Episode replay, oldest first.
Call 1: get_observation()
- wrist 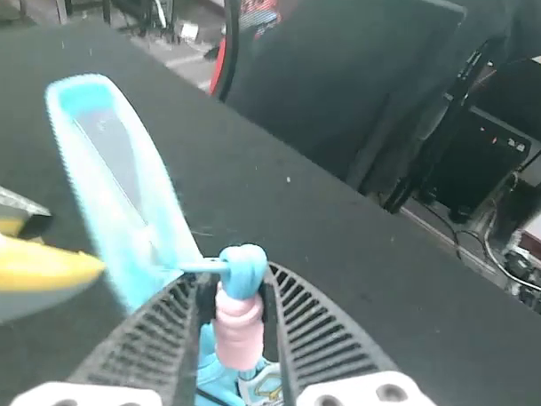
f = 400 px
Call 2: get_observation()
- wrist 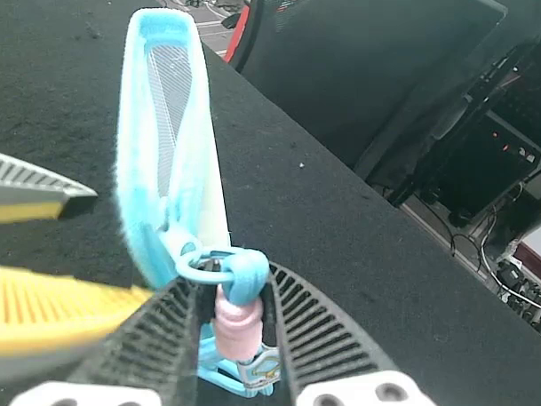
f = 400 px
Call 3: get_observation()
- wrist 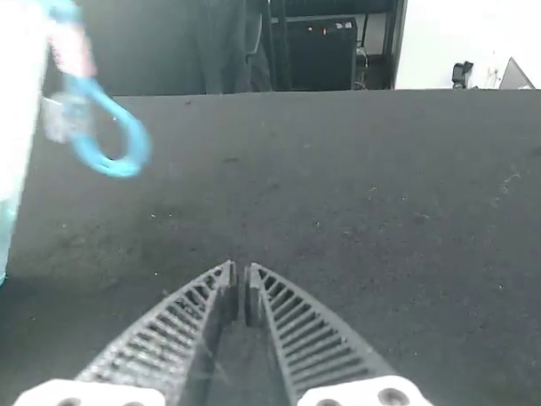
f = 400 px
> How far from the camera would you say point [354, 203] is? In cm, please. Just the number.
30.5
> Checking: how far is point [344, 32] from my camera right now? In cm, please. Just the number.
149.6
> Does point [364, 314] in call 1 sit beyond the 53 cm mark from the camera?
No.
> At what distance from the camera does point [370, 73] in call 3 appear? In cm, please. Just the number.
173.1
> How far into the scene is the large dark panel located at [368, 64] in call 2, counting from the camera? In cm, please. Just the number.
74.3
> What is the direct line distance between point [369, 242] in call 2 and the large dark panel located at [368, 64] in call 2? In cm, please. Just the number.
45.0
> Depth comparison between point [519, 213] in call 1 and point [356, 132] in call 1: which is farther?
point [519, 213] in call 1
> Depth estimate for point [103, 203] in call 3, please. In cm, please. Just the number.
34.1
